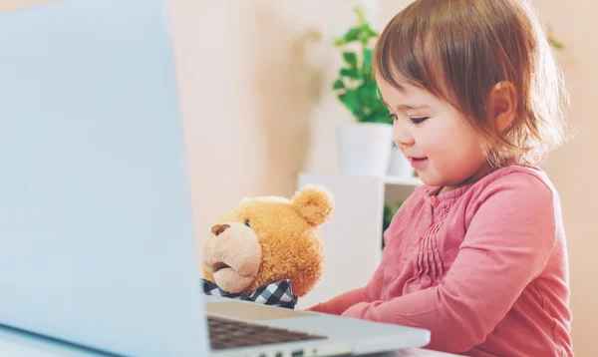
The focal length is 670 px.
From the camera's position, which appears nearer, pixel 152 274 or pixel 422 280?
pixel 152 274

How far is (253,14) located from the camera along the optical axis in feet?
6.79

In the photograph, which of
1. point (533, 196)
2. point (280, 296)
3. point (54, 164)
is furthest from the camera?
point (280, 296)

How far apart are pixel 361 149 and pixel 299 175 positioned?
0.25 meters

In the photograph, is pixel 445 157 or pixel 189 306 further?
pixel 445 157

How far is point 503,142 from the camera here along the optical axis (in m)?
0.90

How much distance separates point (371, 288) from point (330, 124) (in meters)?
1.45

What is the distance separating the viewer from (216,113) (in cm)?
193

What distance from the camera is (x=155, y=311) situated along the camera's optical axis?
16.0 inches

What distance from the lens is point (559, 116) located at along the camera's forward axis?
3.41ft

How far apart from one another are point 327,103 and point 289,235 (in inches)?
57.9

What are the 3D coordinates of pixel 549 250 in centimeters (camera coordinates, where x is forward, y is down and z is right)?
(79, 9, 30)

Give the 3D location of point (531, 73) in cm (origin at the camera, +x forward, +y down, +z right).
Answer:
(92, -14, 32)

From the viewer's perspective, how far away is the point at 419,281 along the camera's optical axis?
91 cm

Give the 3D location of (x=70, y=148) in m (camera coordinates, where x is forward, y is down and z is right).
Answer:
(0.44, -0.02, -0.15)

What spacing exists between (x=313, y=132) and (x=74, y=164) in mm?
1935

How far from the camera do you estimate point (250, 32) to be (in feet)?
6.75

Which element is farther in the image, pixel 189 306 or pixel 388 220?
pixel 388 220

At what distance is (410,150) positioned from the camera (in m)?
0.94

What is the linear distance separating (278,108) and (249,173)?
256mm

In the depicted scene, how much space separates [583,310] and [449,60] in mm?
1751

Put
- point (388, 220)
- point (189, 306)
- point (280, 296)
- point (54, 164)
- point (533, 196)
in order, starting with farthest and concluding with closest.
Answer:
point (388, 220), point (280, 296), point (533, 196), point (54, 164), point (189, 306)

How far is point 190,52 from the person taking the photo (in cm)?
184
